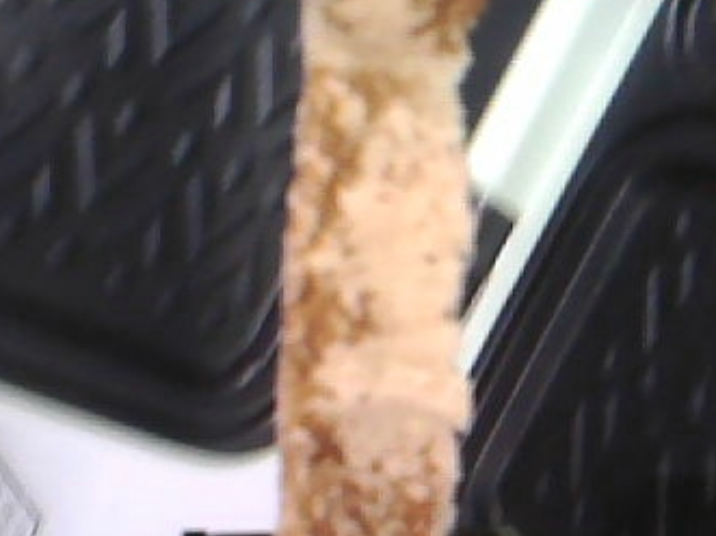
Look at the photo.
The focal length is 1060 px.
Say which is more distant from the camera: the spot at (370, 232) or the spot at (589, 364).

spot at (589, 364)

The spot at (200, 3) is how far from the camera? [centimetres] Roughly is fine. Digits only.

23

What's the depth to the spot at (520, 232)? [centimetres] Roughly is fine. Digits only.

27

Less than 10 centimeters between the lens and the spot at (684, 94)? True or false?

false

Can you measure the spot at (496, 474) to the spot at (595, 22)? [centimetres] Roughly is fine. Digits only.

11

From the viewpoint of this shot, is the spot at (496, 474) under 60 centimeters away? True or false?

true

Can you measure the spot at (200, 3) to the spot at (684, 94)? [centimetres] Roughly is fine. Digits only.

11

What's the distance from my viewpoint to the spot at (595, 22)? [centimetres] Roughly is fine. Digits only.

27

